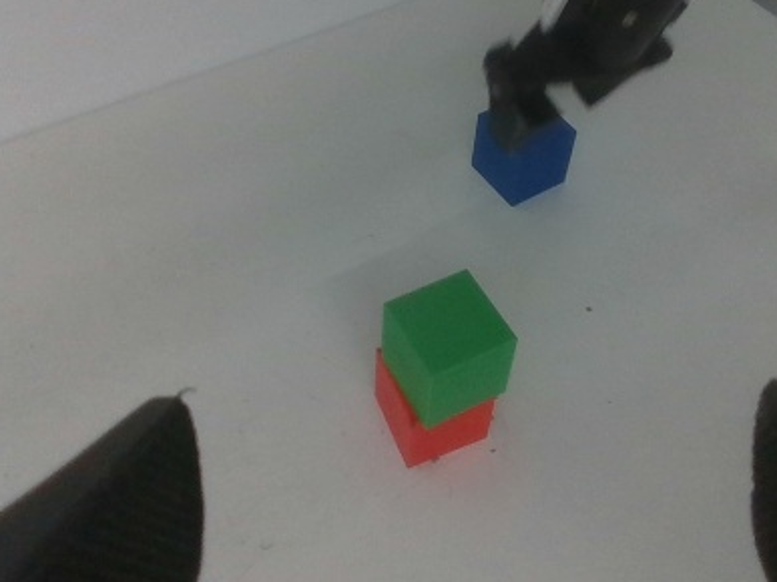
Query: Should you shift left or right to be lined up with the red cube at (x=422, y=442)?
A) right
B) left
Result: B
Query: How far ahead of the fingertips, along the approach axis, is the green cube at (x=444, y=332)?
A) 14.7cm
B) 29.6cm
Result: B
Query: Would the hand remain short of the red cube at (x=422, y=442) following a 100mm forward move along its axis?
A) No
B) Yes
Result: B
